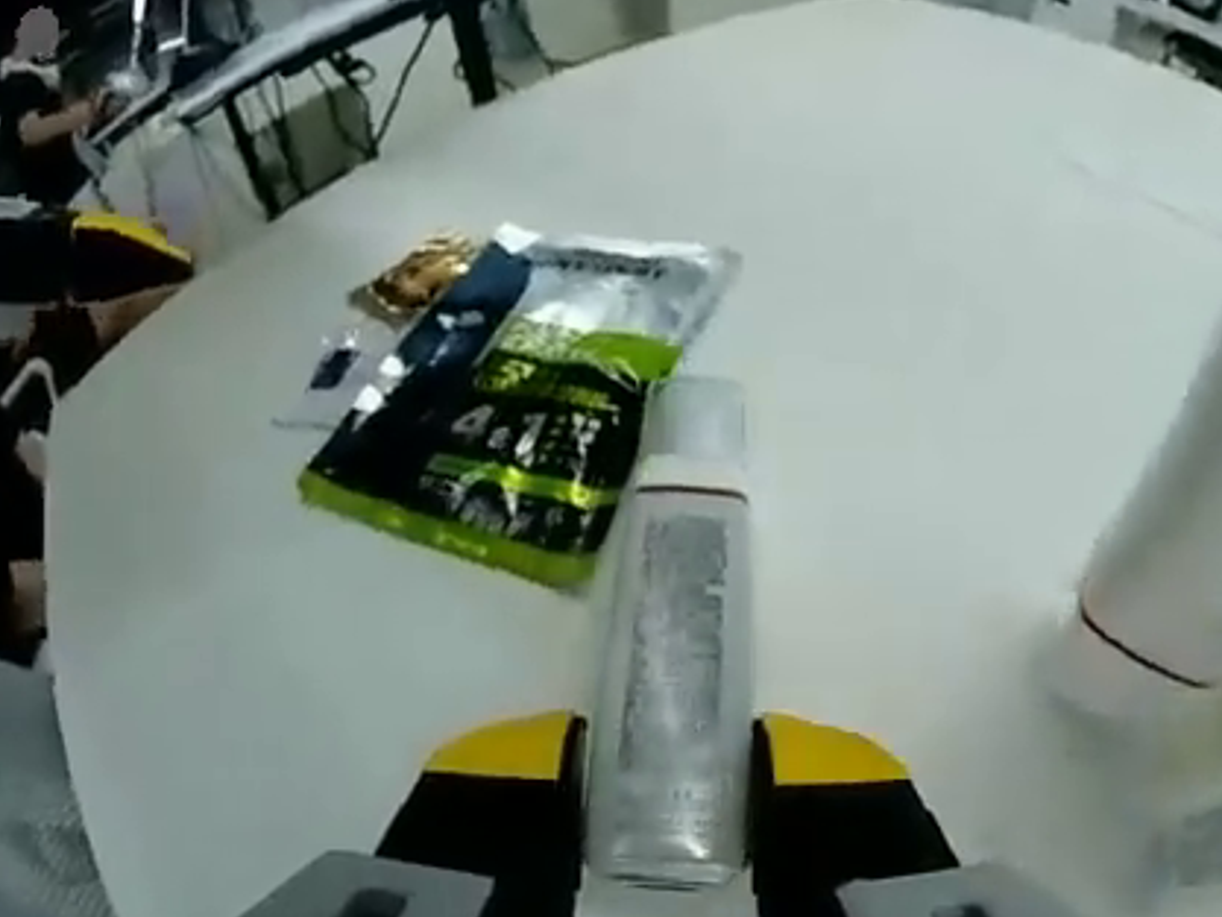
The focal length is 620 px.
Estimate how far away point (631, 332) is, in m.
0.221
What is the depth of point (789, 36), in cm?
53.8
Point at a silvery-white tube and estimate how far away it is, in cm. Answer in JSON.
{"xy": [672, 728], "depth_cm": 9.7}
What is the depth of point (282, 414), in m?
0.225
